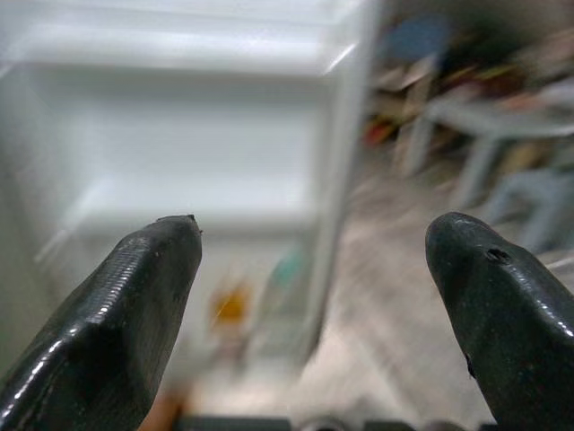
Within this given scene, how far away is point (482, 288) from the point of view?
0.251 ft

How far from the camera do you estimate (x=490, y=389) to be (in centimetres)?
7.7

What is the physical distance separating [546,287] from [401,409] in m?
1.026

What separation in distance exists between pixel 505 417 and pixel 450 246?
0.037 metres

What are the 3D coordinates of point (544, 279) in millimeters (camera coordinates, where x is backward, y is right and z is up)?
(-69, 48, -12)

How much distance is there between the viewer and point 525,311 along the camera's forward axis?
0.065 meters

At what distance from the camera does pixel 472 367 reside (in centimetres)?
8.4

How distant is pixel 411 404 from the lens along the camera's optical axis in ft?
3.128

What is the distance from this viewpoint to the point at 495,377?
2.92 inches

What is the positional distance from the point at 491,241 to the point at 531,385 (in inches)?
1.13

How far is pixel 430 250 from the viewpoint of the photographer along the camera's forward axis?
105 millimetres

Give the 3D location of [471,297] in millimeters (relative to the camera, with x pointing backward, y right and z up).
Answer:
(-81, 40, -18)

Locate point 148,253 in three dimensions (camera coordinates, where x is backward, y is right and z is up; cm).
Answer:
(-7.5, -2.9, -0.8)

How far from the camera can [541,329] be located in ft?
0.204

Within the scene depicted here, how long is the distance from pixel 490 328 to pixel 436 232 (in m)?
0.032

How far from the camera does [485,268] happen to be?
0.076 meters
